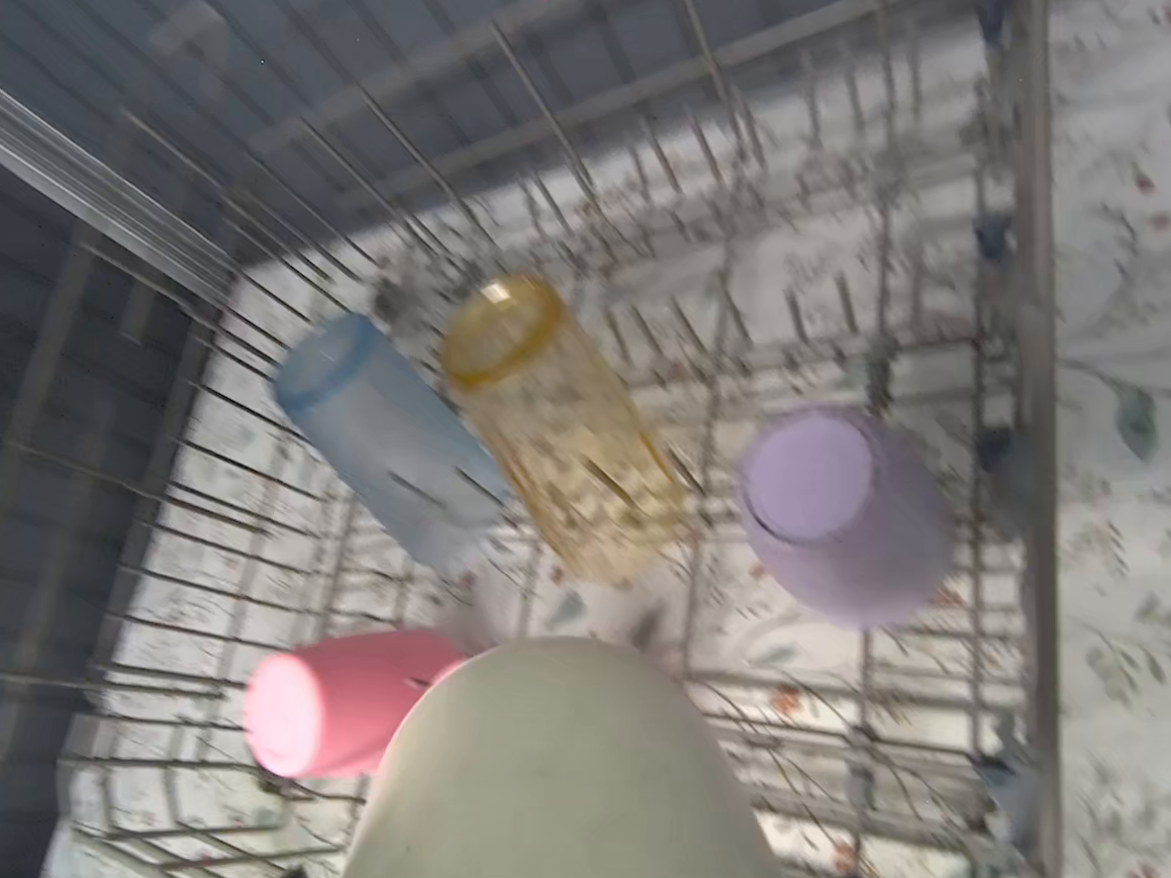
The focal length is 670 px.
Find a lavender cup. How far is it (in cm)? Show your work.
Position in the image: (847, 519)
Edge pixels: (760, 561), (928, 472)
Span in pixels = sqrt((928 - 760)**2 + (561 - 472)**2) = 190 px
Real span ~ 6.7 cm
Distance = focal length * real span / span in pixels = 670 * 6.7 / 190 = 23.6 cm
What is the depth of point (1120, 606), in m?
0.29
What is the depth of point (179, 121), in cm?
64.9
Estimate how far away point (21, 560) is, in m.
0.70
